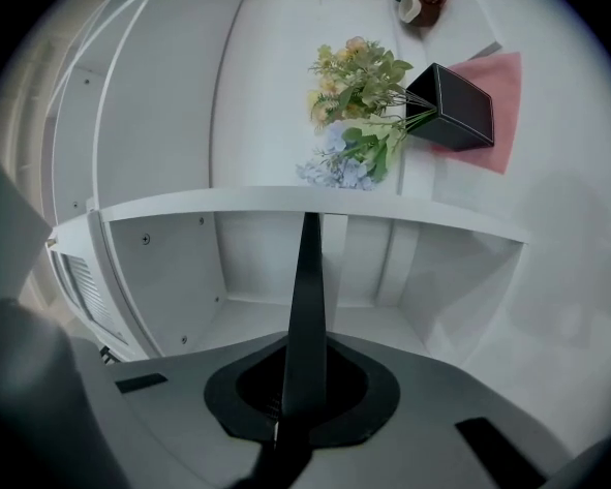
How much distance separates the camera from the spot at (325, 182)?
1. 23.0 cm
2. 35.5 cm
1. 23.0 cm
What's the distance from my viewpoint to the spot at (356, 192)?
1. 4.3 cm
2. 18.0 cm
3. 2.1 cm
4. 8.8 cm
4. 8.8 cm
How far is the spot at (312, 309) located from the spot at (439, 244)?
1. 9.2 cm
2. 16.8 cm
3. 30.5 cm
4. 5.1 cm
3. 30.5 cm
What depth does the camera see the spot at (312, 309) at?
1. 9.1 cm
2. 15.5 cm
1. 9.1 cm
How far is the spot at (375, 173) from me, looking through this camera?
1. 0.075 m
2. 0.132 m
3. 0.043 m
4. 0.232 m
4. 0.232 m
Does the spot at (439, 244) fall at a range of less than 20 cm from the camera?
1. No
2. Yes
1. No
